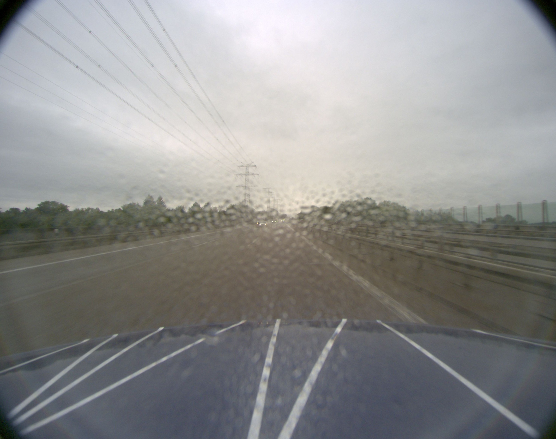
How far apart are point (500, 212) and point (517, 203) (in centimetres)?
189

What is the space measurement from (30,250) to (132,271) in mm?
11160

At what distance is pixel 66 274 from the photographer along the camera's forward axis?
22.6ft

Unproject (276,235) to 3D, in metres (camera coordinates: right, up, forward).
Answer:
(-0.25, -1.46, 20.00)

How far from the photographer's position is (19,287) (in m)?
5.51

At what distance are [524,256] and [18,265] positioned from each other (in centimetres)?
1831

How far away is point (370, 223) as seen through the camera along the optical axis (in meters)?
52.8

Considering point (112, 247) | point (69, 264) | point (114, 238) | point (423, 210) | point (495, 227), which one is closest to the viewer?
point (69, 264)

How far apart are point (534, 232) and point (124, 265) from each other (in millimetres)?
32142

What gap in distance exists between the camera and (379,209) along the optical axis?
70989mm

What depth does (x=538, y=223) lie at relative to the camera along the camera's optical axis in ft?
62.9

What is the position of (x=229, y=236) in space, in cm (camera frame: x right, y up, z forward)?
(-524, -161, 2075)

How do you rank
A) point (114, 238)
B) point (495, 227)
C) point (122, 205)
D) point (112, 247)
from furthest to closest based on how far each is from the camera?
point (122, 205)
point (495, 227)
point (114, 238)
point (112, 247)

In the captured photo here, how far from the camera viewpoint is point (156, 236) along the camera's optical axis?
2249 centimetres

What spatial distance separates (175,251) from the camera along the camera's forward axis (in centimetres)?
1136

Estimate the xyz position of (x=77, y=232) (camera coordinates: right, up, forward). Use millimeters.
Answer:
(-15283, -818, 14838)

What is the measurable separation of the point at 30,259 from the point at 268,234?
55.9 ft

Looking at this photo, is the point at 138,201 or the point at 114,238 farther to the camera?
the point at 138,201

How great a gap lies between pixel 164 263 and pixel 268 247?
18.3 feet

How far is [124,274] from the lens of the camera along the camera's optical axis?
21.7ft

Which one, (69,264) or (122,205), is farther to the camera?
(122,205)

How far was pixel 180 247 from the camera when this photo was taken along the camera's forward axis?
527 inches

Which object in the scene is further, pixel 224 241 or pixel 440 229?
pixel 440 229
